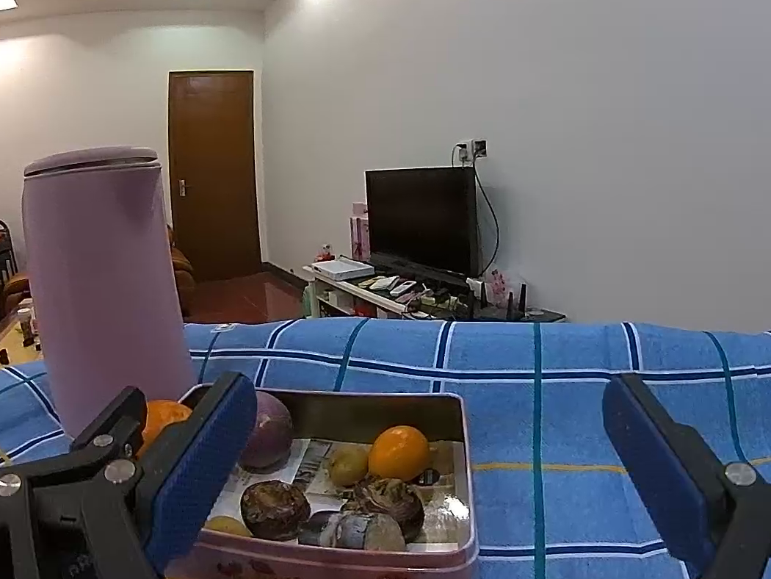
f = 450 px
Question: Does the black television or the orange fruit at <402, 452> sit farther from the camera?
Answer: black television

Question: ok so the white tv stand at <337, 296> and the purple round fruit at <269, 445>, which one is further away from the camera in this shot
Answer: white tv stand

